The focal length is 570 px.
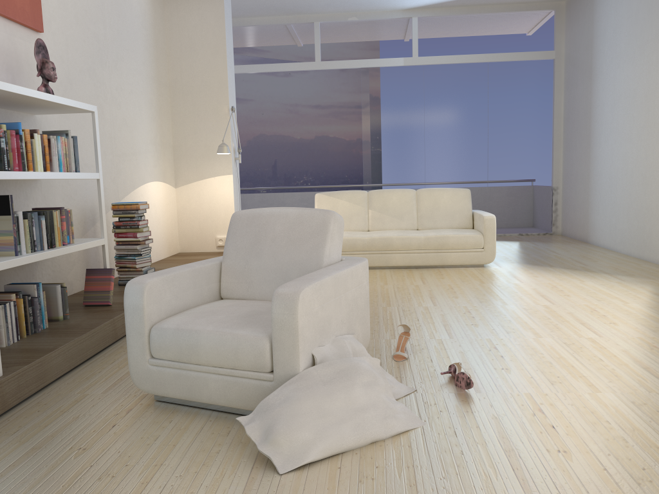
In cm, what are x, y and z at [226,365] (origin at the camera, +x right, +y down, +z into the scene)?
(-44, 51, 243)

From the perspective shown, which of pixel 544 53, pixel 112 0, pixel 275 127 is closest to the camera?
pixel 112 0

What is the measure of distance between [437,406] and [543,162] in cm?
746

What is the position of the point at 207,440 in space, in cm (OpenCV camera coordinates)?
(-48, 76, 224)

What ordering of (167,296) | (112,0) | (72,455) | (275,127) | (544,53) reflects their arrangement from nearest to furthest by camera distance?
(72,455) → (167,296) → (112,0) → (544,53) → (275,127)

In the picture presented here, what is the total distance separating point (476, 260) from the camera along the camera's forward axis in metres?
6.16

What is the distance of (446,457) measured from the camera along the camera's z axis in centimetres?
204

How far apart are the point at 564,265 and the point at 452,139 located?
3.57 m

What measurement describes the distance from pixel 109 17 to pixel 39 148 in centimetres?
238

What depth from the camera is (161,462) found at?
2.07 m

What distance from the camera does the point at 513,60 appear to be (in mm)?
8891

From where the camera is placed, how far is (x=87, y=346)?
329 cm

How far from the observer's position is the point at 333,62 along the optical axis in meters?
9.08

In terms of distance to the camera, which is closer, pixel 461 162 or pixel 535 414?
pixel 535 414

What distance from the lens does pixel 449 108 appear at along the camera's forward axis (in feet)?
29.7

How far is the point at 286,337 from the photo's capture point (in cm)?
229

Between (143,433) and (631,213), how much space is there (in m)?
6.16

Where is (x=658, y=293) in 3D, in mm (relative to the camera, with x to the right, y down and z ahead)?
(2663, 378, 4618)

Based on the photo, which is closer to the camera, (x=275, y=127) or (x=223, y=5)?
(x=223, y=5)

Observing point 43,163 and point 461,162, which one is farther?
point 461,162

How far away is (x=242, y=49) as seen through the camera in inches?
555

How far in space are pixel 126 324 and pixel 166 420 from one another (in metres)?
0.50

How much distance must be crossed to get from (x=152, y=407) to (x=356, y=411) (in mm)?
988
